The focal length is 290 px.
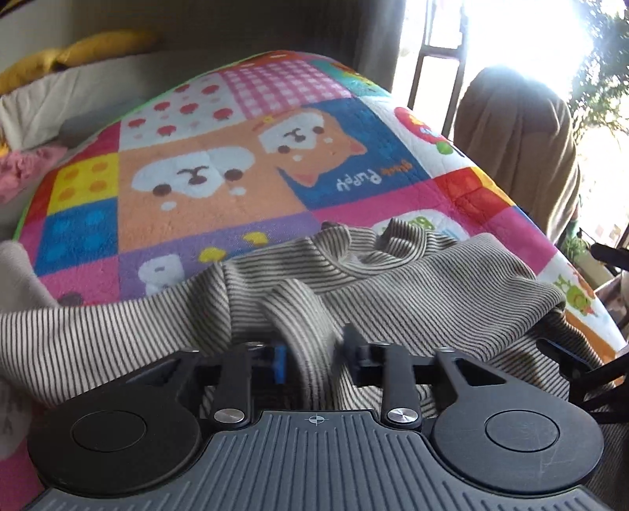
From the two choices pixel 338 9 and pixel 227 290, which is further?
pixel 338 9

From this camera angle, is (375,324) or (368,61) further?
(368,61)

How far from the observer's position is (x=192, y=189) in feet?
1.00

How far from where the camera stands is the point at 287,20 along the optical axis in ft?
3.30

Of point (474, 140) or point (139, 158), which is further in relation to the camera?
point (474, 140)

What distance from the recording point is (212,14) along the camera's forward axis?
879 millimetres

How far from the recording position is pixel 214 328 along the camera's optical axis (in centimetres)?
15.8

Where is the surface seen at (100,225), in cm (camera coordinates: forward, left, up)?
(23.4, 21.3, 3.2)

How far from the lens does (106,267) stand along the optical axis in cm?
20.0

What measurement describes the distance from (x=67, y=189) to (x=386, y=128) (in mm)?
456

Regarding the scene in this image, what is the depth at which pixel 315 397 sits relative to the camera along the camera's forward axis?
12.2cm

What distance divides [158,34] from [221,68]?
81.6cm

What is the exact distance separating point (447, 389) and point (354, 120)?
0.42 m

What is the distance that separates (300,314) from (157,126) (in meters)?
0.40

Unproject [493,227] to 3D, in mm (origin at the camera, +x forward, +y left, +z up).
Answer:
(339, -231, 41)

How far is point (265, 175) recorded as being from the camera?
342mm

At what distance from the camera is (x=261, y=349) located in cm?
10.2
